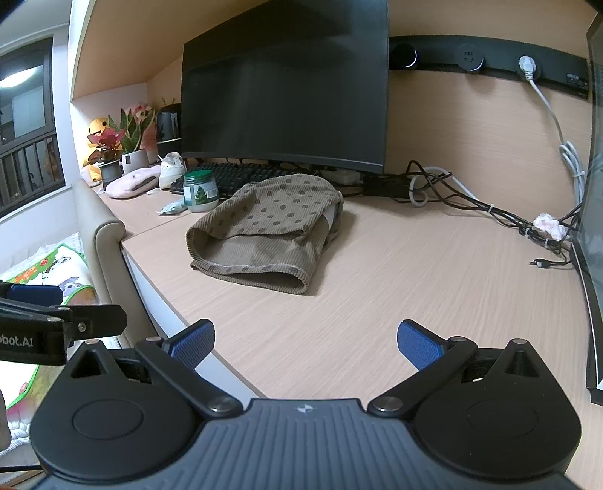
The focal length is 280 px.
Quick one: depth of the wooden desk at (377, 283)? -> I'd say 31.5 cm.
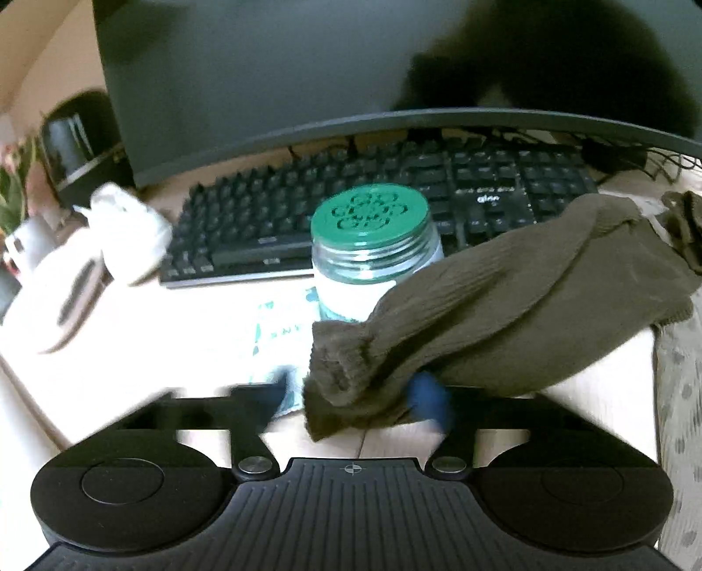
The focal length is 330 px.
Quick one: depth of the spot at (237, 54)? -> I'd say 22.1 cm.
